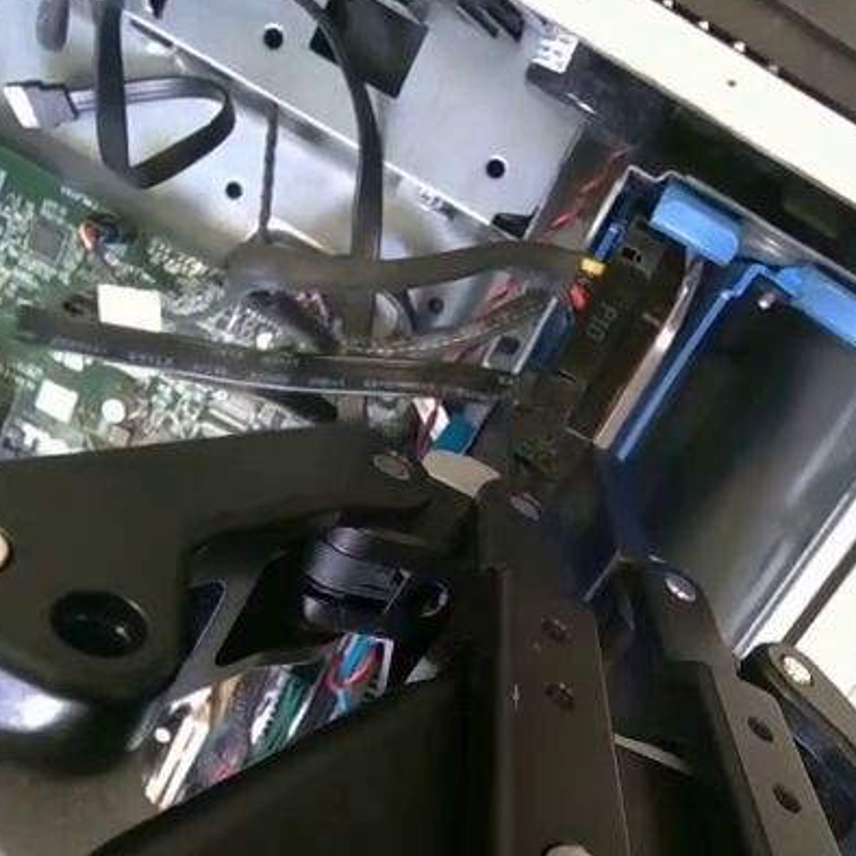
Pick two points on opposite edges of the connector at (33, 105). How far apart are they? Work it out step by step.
Actual span ≈ 2.1 cm
Edges: (9, 105), (74, 105)
Span in the image = 74 − 9 = 65 px
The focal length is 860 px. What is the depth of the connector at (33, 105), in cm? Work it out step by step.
Distance from the camera = focal length × actual span ÷ span in the image = 860 × 2.1 ÷ 65 = 27.8 cm
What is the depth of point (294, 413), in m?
0.309
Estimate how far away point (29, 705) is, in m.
0.063
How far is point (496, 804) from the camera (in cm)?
6.8
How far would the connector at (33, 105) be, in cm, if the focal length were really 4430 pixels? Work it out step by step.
Distance from the camera = focal length × actual span ÷ span in the image = 4430 × 2.1 ÷ 65 = 143.1 cm
